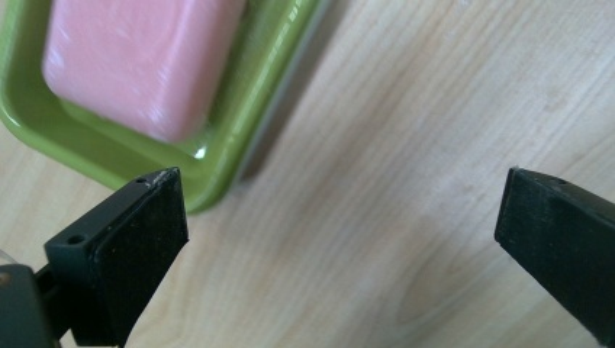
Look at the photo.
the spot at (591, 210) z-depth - 6.7 centimetres.
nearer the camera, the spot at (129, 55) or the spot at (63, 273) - The spot at (63, 273).
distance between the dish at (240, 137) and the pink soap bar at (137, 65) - 4.1 centimetres.
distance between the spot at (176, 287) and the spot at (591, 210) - 18.0 centimetres.
